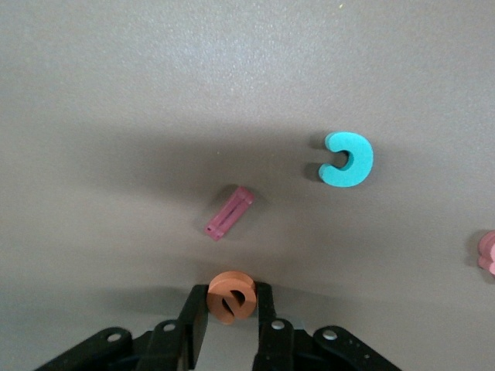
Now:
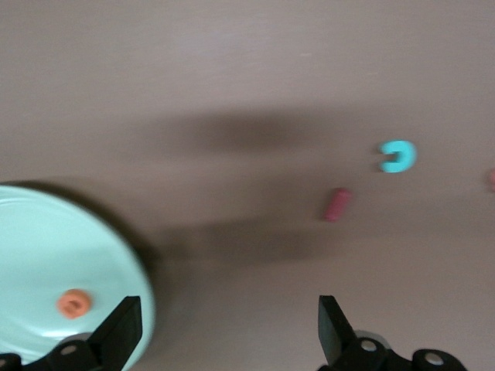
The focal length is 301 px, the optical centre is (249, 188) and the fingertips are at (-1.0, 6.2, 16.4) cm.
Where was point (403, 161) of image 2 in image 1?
[350, 169]
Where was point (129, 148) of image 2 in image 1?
out of view
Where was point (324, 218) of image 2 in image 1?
[204, 228]
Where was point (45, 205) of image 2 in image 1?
out of view
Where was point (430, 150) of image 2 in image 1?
[396, 161]
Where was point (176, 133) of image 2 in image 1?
out of view
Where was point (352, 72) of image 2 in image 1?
out of view
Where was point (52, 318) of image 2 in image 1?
out of view
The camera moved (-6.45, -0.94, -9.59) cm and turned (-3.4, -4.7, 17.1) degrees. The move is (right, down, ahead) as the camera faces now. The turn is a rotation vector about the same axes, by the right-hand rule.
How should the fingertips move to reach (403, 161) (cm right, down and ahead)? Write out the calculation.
Match in image 1: (350, 169)
Lens distortion: small
Without the rotation = (350, 169) rotated by (3.4, 4.7, -17.1) degrees = (366, 117)
Shift in y = 117 − 161 = -44 px
Pixels from centre = 117 − 188 = -71 px
Depth = (focal length × move down − pixels from centre × move ahead) ÷ shift = (301 × (-0.94) − (-71) × (-9.59)) ÷ (-44) = (-282.94 − 680.89) ÷ (-44) = -963.83 ÷ (-44) = 21.9 cm
Right of the camera = (x − centre x) × depth ÷ focal length = (403 − 249) × 21.9 ÷ 301 = 11.2 cm
Down from the camera = (y − centre y) × depth ÷ focal length = (161 − 188) × 21.9 ÷ 301 = -2.0 cm
From the fingertips = (right, down, depth) − fingertips = (11.2, -2.0, 21.9) − (-1.0, 6.2, 16.4) = (12.2, -8.2, 5.5) cm
If I closed now, would that point be between the fingertips? no
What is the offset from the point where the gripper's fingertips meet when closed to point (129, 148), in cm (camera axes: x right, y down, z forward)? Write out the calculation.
Match in image 1: out of view, so can't triangulate
Estimated depth ≈ 22.1 cm
Right of the camera = (x − centre x) × depth ÷ focal length = (129 − 249) × 22.1 ÷ 301 = -8.8 cm
Down from the camera = (y − centre y) × depth ÷ focal length = (148 − 188) × 22.1 ÷ 301 = -2.9 cm
From the fingertips = (right, down, depth) − fingertips = (-8.8, -2.9, 22.1) − (-1.0, 6.2, 16.4) = (-7.8, -9.1, 5.7) cm
If I closed now, would that point be between the fingertips? no
